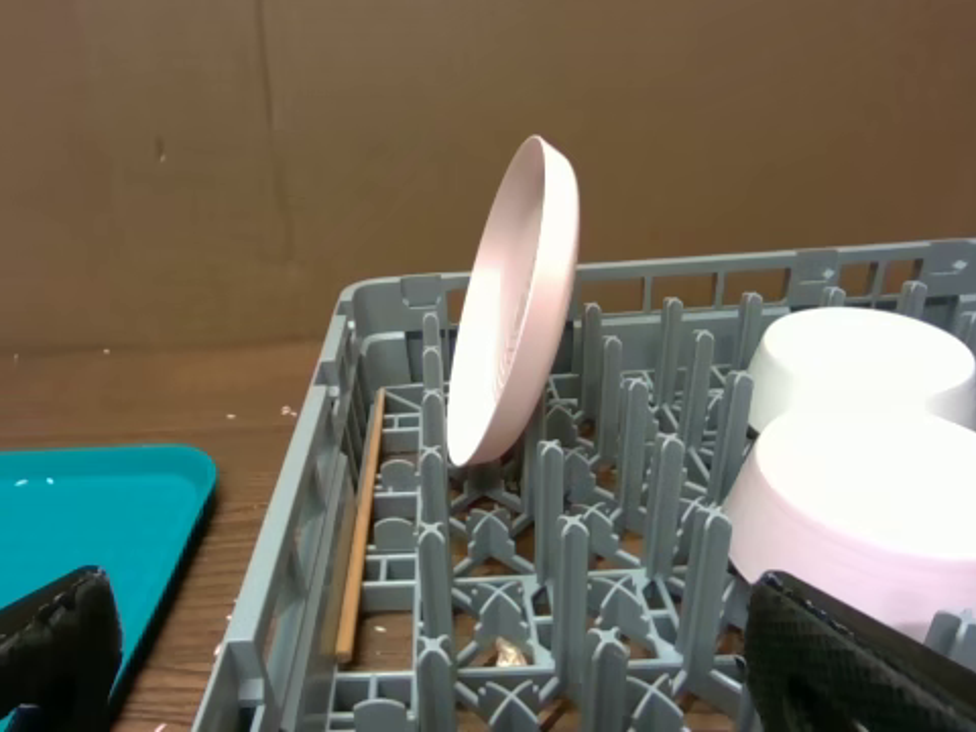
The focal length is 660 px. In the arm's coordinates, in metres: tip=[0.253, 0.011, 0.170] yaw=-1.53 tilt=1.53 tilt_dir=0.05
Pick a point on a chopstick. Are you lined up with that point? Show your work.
Chopstick: at (360, 531)
Where the gripper would land if lowered vertically: below the picture
Error right in the picture ≈ -0.050 m
Error up in the picture ≈ 0.205 m
Picture right, in the arm's axes = (cos(yaw), sin(yaw)) = (cos(-1.53), sin(-1.53)) = (0.041, -0.999)
Picture up, in the arm's axes = (-sin(yaw), cos(yaw)) = (0.999, 0.041)
Move = error right * picture right + error up * picture up = -0.050 * (0.041, -0.999) + 0.205 * (0.999, 0.041) = (0.203, 0.058) m
New position = tip + move = (0.253, 0.011) + (0.203, 0.058) = (0.456, 0.069) m
Length of the move = sqrt(0.203^2 + 0.058^2) = 0.211 m
Lined up (within 0.02 m)? 0.211 >= 0.02, so no
